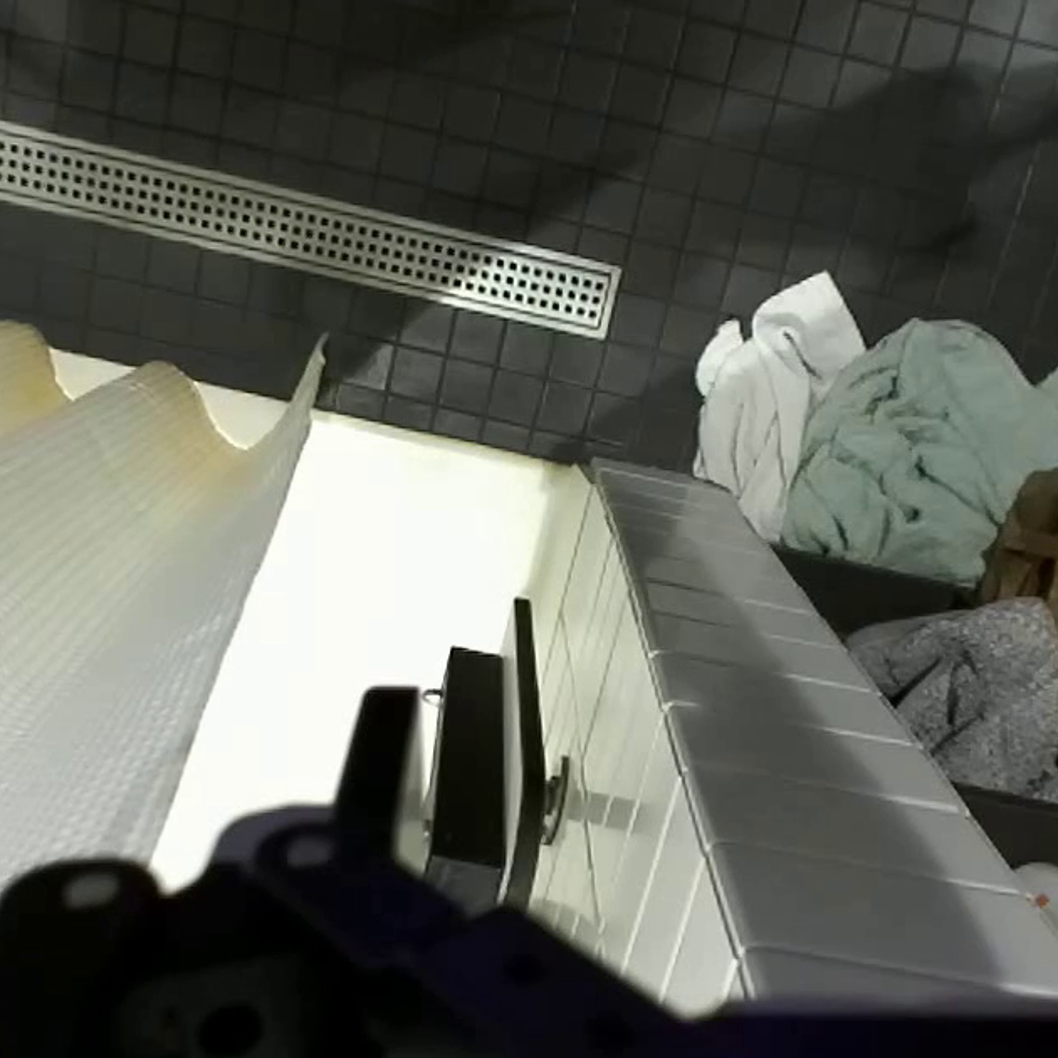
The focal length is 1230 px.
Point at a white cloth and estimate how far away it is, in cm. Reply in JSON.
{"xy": [764, 375], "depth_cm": 123.4}
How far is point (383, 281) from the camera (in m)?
1.235
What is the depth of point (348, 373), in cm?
126.8
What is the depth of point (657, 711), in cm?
65.4
